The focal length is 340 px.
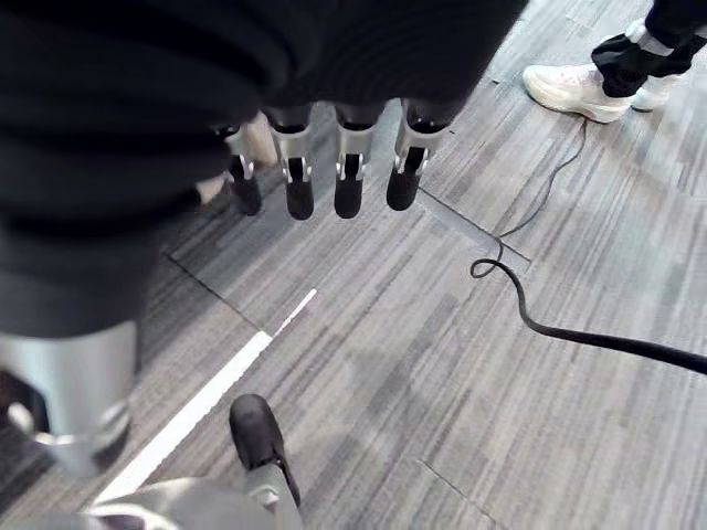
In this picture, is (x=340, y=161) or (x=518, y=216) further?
(x=518, y=216)

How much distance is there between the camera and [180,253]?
62.3 centimetres

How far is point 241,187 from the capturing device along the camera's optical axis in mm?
180

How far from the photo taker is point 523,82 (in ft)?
2.94

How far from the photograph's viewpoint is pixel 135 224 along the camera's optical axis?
2.61 inches

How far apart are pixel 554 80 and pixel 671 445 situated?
0.82 meters

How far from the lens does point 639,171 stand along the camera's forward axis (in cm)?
81.9

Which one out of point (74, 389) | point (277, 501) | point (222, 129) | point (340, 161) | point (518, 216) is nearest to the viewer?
point (222, 129)

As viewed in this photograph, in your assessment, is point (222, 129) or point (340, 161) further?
point (340, 161)

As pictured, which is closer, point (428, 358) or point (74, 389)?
point (74, 389)

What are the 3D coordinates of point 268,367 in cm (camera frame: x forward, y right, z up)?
(56.3, -12.5, -13.4)

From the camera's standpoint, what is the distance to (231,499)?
0.29 metres

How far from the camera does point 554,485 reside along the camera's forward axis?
53.4cm

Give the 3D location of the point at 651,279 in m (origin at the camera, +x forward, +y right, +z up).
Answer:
(0.703, 0.620, 0.010)

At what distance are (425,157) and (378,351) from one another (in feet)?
1.57

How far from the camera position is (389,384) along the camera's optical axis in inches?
22.45

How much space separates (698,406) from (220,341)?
2.739ft

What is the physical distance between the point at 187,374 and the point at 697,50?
1.25 meters

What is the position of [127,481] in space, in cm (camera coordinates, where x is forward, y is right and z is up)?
(49.0, -30.8, -27.9)

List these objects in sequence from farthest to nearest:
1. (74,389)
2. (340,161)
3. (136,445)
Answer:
(136,445), (340,161), (74,389)

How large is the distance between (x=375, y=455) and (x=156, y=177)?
551 millimetres

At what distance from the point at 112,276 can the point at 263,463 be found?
47.7 cm

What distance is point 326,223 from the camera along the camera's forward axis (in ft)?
2.23
